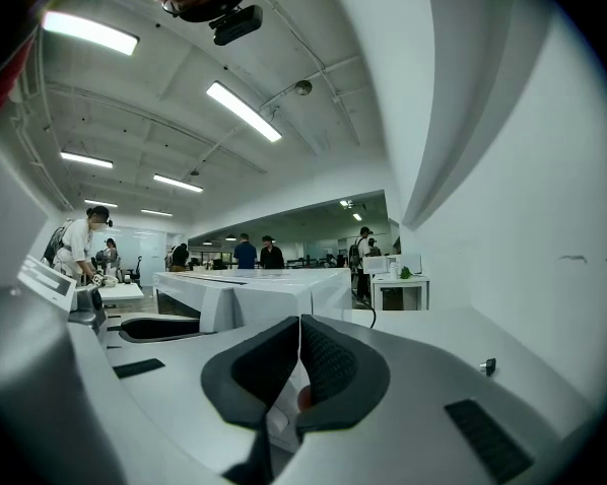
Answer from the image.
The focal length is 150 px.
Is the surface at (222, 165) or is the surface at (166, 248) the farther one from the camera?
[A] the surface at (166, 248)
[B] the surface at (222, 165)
[A] the surface at (166, 248)
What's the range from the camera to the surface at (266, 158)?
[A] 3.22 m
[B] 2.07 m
[A] 3.22 m
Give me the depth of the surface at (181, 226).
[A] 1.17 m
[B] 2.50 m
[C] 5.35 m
[C] 5.35 m
